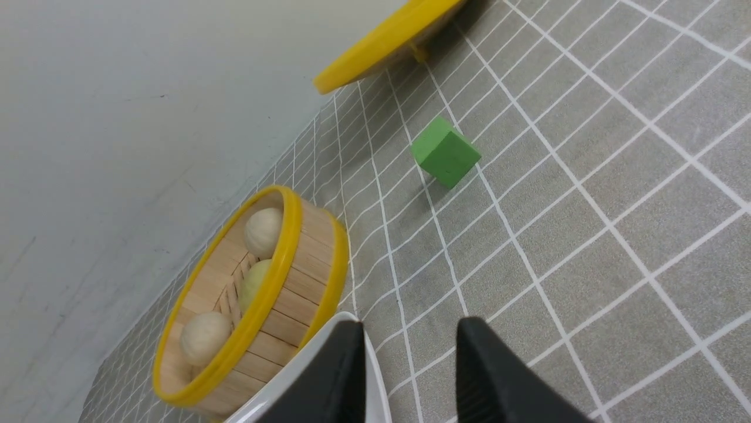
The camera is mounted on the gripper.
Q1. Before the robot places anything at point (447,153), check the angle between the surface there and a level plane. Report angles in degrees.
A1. 88°.

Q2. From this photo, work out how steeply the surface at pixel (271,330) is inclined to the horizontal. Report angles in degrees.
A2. 89°.

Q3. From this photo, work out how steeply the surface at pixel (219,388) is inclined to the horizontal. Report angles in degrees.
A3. 86°.

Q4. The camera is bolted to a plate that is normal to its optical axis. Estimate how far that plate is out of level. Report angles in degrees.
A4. 64°.

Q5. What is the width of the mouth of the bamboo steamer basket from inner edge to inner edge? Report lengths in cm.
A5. 21.5 cm.

